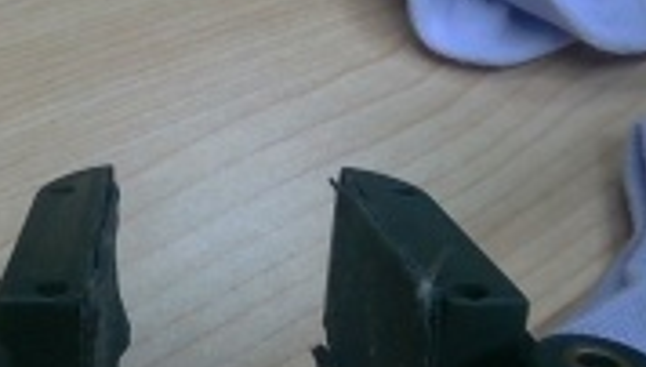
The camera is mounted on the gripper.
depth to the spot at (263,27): 7.5 inches
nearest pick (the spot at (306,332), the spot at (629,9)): the spot at (306,332)
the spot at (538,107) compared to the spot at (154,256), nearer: the spot at (154,256)
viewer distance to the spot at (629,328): 6.4 inches
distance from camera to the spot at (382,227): 3.6 inches
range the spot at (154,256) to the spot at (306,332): 1.3 inches
